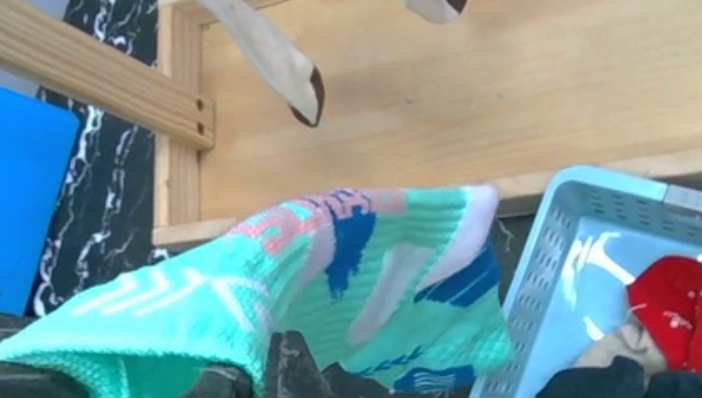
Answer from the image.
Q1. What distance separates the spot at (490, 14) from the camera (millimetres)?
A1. approx. 586mm

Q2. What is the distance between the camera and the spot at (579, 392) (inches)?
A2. approx. 17.6in

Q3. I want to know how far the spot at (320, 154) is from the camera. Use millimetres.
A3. approx. 621mm

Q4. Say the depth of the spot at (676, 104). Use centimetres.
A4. approx. 51.6cm

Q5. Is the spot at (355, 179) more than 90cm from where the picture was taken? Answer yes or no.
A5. no

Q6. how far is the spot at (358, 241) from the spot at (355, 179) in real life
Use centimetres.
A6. approx. 40.3cm

